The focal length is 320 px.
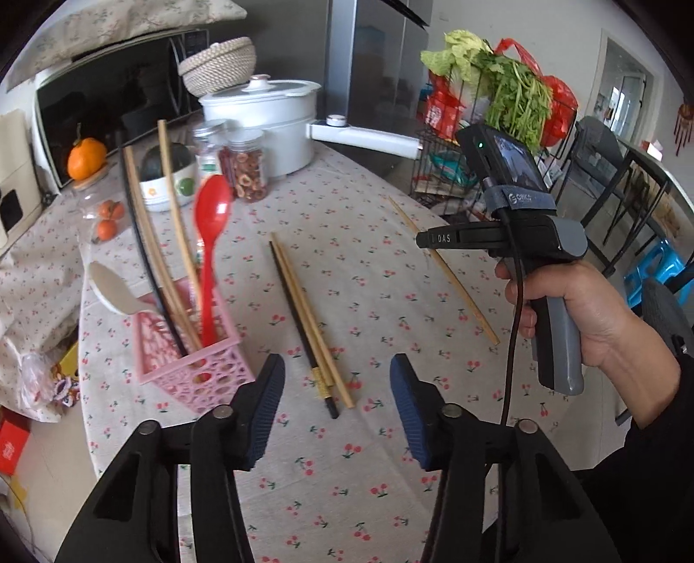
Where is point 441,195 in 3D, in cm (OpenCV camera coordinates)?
(23.6, -22.5, 55.5)

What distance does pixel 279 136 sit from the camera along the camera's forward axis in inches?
15.52

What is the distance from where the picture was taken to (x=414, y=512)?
157 mm

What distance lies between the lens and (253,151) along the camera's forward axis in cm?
35.8

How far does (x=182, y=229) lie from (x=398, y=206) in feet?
1.200

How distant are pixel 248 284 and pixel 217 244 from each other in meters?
0.097

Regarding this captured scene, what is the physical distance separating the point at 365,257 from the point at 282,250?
11.1cm

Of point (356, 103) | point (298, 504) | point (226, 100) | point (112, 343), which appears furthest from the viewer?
point (356, 103)

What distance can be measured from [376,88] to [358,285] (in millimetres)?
720

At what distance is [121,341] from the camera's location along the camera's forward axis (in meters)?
0.240

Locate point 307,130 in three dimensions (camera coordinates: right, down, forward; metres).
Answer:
(-0.058, -0.299, 0.425)

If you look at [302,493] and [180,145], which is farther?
[180,145]

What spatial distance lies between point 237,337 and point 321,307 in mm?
148

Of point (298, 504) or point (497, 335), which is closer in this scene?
point (298, 504)

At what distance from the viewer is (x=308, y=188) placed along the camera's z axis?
18.12 inches

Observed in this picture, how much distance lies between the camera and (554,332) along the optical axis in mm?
147

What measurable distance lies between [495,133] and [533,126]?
234 mm

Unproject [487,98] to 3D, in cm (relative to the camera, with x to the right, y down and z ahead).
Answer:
(26.6, -34.9, 32.6)

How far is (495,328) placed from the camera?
0.916 feet

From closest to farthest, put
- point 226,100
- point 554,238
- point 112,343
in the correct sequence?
point 554,238
point 112,343
point 226,100

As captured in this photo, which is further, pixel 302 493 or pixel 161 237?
pixel 161 237

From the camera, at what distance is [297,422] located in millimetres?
214

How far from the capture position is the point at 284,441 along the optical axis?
0.201m
